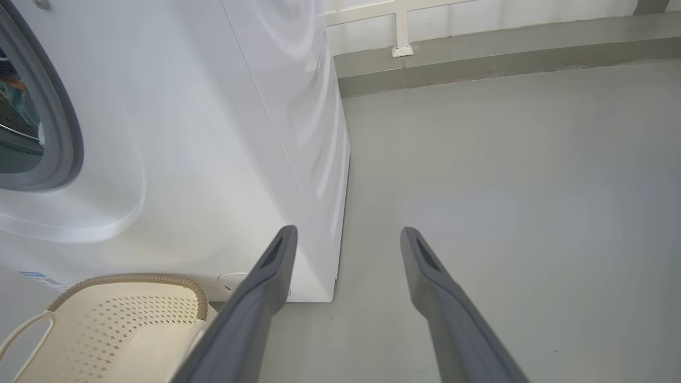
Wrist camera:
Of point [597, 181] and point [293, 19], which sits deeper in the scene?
Point [597, 181]
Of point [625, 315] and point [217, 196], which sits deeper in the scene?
Point [625, 315]
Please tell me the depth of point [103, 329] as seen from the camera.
About 15.6 inches
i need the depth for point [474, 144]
About 22.4 inches
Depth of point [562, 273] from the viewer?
About 13.4 inches
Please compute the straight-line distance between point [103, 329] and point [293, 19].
About 21.2 inches
